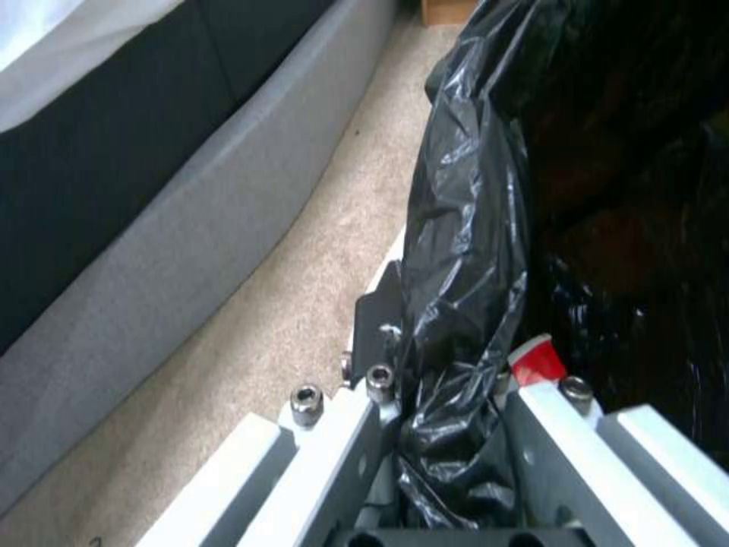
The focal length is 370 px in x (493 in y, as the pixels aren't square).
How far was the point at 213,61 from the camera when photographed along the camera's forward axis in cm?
49.3

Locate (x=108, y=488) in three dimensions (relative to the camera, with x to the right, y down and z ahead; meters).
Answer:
(-0.323, 0.196, 0.463)

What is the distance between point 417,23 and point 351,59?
1.258 feet

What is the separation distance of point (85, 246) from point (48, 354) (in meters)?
0.122

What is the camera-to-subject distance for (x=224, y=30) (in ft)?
1.633

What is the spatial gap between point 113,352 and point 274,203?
0.915 ft

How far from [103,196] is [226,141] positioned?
6.52 inches

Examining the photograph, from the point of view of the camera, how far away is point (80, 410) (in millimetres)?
488

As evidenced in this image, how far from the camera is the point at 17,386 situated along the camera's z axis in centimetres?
42.2

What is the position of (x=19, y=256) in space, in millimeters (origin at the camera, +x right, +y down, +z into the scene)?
(-322, -16, 342)

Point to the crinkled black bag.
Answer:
(463,227)

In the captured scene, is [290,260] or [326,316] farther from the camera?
[290,260]

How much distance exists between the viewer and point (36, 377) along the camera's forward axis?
43.3cm

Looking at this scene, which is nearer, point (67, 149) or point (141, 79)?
point (67, 149)

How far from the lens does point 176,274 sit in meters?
0.516

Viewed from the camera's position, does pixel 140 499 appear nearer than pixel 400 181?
Yes

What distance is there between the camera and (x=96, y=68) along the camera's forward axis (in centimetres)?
36.4

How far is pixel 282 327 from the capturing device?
0.547 m
